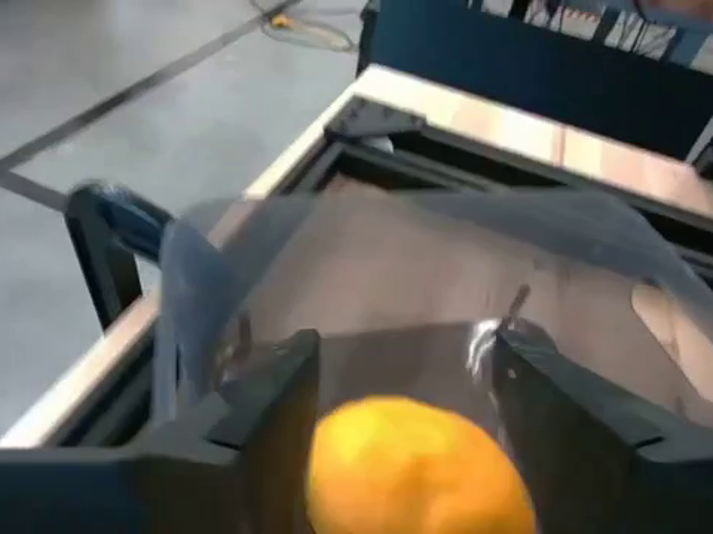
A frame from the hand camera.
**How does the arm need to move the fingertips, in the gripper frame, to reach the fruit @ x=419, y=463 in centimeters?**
1 cm right, 5 cm down and 2 cm forward, gripper frame.

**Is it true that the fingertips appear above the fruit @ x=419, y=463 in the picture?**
Yes.

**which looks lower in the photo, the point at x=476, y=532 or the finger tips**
In the photo, the point at x=476, y=532 appears lower than the finger tips.

